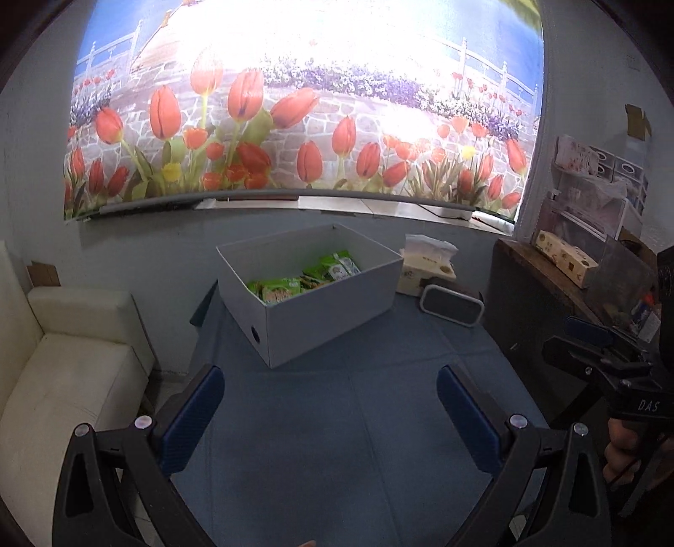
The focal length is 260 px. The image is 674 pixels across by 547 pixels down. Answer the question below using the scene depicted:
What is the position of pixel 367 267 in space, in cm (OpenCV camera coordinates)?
(7.6, -5.1, 55.7)

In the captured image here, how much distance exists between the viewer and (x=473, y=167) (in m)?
0.634

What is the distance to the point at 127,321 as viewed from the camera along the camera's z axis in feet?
2.093

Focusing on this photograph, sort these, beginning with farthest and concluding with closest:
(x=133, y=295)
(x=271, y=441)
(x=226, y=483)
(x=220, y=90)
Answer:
(x=133, y=295) > (x=220, y=90) > (x=271, y=441) > (x=226, y=483)

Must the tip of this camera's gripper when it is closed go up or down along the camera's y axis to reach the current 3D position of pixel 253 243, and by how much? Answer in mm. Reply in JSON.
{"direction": "up", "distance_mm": 125}

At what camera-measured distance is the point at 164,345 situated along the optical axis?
0.815m

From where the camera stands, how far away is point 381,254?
514 millimetres

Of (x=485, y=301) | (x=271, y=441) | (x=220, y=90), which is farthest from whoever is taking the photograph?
(x=485, y=301)

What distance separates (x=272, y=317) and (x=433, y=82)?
0.673 metres

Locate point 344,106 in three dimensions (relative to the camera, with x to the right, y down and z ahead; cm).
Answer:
(2.7, -42.2, 48.4)

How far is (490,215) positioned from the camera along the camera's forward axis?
0.761 metres

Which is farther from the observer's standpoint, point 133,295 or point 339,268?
point 133,295

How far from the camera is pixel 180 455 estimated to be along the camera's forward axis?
6.3 cm

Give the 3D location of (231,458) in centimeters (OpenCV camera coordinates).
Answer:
(-12.1, 20.1, 24.5)

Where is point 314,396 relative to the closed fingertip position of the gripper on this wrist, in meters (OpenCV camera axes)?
(-0.025, 0.114, 0.211)

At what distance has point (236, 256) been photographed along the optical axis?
0.464 metres

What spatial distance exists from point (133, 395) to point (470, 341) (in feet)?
3.252

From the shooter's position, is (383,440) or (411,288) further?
(411,288)

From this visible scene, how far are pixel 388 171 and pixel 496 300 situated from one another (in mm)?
717

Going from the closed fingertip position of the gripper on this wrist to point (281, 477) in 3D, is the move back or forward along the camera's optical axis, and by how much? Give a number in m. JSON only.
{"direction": "forward", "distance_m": 0.106}

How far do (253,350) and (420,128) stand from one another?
25.17 inches

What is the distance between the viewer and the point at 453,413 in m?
0.091

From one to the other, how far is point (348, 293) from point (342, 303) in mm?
18

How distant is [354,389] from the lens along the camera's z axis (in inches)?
14.13

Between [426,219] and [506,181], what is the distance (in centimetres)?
34.8

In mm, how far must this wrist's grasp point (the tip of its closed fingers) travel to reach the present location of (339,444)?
220

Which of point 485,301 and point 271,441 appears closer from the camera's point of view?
point 271,441
